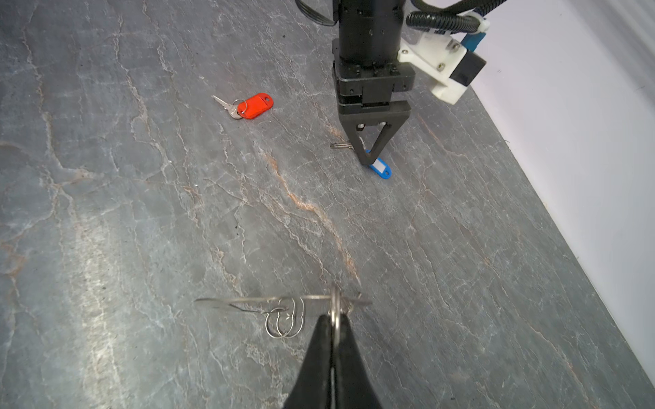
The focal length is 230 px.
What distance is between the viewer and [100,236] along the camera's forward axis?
18.9 centimetres

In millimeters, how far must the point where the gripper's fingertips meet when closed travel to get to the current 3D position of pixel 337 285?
149

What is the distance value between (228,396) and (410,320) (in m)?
0.184

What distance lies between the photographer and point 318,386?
0.201ft

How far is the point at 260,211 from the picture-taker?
9.47 inches

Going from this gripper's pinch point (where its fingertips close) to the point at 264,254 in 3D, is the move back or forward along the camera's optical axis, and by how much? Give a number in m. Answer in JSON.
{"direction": "forward", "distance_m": 0.132}

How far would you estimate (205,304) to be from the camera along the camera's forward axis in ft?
0.643

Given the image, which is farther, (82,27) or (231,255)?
(82,27)

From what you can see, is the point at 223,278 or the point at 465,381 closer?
the point at 223,278

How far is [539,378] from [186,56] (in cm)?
56.9

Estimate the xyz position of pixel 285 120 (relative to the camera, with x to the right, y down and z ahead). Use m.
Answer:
(-0.057, -0.091, 0.294)

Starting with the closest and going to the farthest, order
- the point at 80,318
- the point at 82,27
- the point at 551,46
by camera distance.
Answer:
the point at 80,318
the point at 82,27
the point at 551,46

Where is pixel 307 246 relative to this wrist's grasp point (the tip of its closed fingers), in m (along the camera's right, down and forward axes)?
(-0.023, -0.001, 0.149)

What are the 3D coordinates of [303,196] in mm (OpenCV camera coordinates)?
(-31, 0, 263)

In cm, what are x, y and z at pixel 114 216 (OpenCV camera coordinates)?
(-18.6, 1.6, 19.7)

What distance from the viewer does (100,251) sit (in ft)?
0.609

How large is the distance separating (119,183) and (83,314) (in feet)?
0.328

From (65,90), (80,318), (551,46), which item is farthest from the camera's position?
(551,46)

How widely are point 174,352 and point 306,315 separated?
106 mm

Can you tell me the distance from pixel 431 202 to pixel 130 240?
342mm

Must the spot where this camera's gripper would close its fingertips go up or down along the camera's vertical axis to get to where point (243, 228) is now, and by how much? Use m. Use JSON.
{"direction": "up", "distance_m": 0.021}

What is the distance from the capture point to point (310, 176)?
0.276 m

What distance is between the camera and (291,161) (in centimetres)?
27.5

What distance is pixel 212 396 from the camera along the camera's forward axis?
0.579 feet

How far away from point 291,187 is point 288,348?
148mm

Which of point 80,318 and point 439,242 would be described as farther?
point 439,242

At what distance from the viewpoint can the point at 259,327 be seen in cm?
20.3
